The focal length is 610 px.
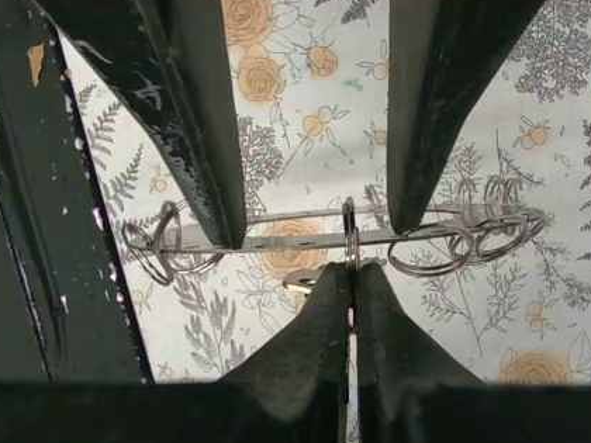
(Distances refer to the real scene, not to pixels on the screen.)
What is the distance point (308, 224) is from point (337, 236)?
0.02 meters

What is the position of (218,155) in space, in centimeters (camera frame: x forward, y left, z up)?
(12.0, 1.5, 1.3)

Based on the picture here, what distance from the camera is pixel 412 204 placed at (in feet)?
0.42

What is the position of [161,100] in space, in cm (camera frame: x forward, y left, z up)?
(10.3, 2.2, 2.0)

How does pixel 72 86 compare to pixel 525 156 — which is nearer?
pixel 525 156

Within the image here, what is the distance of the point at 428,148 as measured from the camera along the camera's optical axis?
0.11m

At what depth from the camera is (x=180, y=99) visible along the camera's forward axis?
0.338 ft

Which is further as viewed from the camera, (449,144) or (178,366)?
(178,366)

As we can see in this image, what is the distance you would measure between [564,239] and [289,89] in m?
0.19

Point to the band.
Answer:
[290, 235]

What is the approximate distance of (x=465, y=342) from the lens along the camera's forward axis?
1.218 ft

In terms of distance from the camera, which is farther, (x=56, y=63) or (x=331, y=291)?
(x=56, y=63)

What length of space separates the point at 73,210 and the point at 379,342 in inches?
13.41

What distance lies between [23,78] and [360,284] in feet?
1.11

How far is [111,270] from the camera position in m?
0.40

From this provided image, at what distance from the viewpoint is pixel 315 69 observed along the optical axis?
364 millimetres

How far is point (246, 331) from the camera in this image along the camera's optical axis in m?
0.39

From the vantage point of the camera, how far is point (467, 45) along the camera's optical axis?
0.09m
